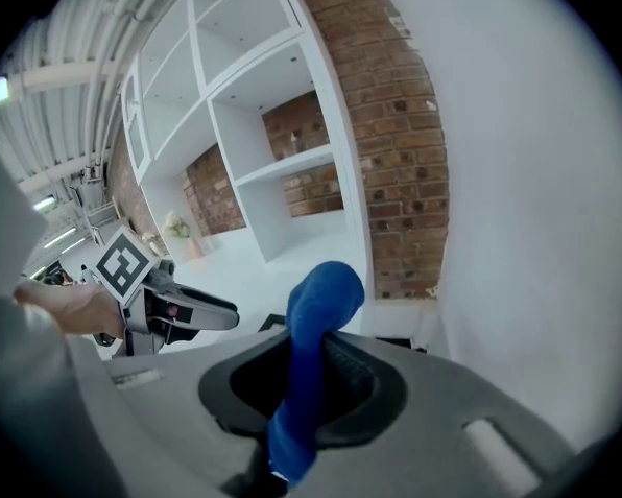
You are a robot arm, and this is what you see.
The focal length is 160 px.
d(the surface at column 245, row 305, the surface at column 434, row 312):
75 cm
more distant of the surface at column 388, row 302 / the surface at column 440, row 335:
the surface at column 388, row 302
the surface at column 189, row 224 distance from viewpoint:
83 cm
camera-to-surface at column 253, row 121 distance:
41 cm
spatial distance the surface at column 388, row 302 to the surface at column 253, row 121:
94 cm
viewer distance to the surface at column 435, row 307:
59 cm
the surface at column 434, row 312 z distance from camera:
57 cm
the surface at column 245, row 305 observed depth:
32 cm
